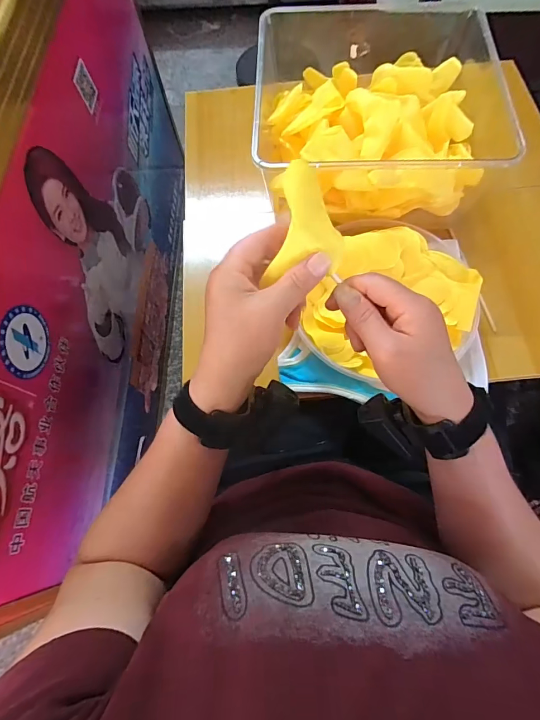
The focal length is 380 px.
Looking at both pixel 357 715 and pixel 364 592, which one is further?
pixel 364 592

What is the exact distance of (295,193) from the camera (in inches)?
10.67

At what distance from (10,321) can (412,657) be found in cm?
49.6

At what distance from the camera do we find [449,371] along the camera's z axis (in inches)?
11.54

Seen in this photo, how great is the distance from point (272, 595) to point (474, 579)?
0.473ft

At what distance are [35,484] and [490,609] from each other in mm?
507

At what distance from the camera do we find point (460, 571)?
0.899ft

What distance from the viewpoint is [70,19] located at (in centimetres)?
54.6

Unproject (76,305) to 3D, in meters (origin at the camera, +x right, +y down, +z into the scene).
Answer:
(-0.294, -0.085, 0.583)

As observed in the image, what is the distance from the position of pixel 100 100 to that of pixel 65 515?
2.222ft

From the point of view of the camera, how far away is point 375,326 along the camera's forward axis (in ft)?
0.953

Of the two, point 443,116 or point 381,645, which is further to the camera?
point 443,116

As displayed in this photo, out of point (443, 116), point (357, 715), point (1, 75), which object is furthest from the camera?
point (443, 116)

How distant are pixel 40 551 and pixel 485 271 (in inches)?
27.82

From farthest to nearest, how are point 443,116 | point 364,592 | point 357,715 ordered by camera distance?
point 443,116
point 364,592
point 357,715

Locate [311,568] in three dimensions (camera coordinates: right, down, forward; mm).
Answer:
(29, 142, 264)

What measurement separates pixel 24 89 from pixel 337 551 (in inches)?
23.79

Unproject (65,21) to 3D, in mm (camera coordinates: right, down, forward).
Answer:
(-292, -485, 536)

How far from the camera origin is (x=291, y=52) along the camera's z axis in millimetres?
990

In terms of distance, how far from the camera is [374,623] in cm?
23.9

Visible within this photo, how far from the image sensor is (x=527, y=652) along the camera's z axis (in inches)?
9.03

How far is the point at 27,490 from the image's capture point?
1.581ft
